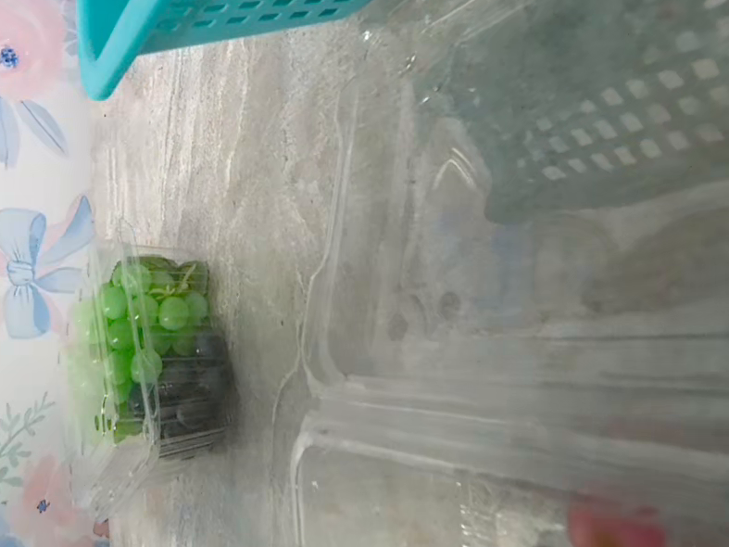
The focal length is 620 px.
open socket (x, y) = not in frame
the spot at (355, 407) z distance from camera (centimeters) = 30.3
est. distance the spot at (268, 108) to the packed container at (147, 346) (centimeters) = 15.6
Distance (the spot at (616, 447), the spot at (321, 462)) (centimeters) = 16.4
